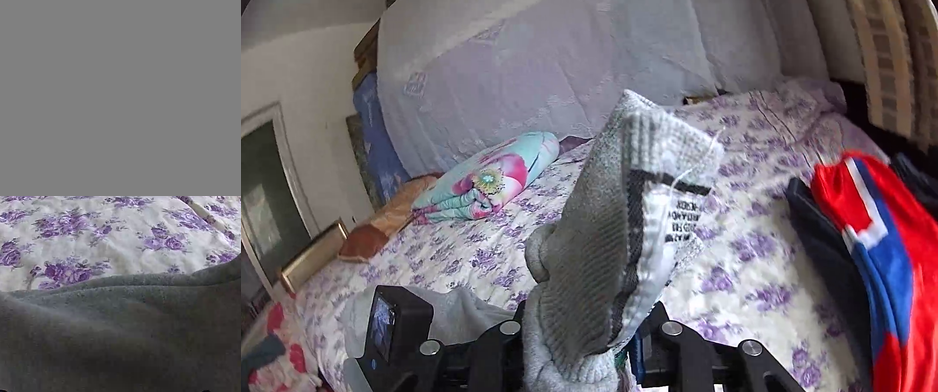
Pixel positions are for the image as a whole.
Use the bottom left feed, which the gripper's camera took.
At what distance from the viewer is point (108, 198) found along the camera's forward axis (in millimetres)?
295

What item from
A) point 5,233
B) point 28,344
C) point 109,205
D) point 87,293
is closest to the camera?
point 28,344

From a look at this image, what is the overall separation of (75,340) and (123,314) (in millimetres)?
32

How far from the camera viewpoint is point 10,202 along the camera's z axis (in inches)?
12.10

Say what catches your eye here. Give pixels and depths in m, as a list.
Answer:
- grey fleece pants (105, 355): 0.107 m
- purple-flowered sheet (86, 204): 0.285 m

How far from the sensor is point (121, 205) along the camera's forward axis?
0.277 metres

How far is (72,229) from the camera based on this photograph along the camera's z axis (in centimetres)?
23.6

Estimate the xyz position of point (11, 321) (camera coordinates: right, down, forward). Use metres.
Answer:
(-0.060, 0.013, 0.110)

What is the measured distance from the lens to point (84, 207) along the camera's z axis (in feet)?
0.909

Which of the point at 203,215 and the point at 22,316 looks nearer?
the point at 22,316

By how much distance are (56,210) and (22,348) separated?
0.736 feet

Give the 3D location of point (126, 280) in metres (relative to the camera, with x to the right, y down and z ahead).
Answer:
(0.004, -0.009, 0.149)

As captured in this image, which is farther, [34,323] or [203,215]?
[203,215]

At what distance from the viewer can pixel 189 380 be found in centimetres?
10.2

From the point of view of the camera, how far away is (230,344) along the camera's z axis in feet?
0.365

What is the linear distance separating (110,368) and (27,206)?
0.933 feet

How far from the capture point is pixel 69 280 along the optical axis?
175 millimetres

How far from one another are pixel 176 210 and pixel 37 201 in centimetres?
20.1
